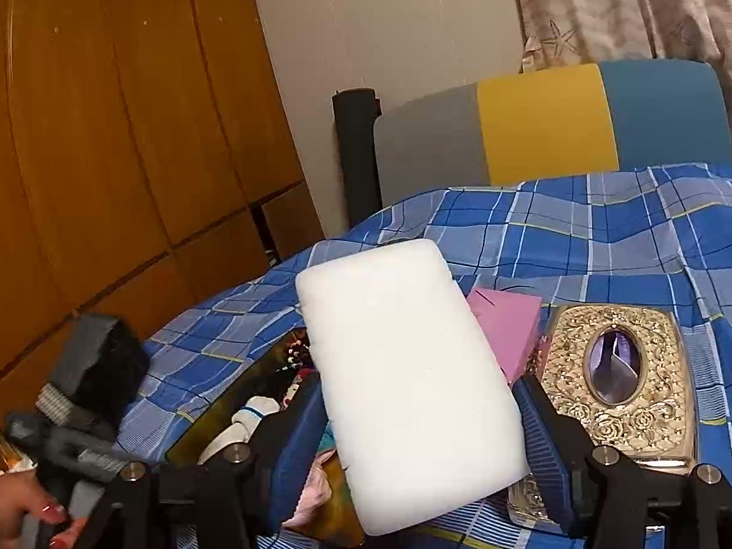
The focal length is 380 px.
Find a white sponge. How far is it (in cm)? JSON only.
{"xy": [421, 407], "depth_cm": 11.3}
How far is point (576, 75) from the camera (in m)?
0.90
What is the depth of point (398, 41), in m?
1.20
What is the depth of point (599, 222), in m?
0.74
